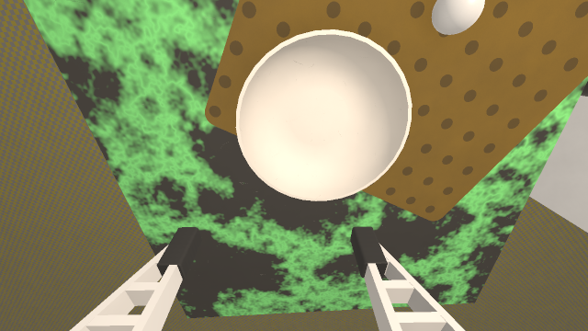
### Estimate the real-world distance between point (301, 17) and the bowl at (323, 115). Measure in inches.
approximately 3.4 inches

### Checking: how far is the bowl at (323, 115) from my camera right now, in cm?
approximately 22.5 centimetres

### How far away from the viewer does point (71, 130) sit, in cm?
approximately 95.8 centimetres

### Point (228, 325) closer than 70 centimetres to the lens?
no

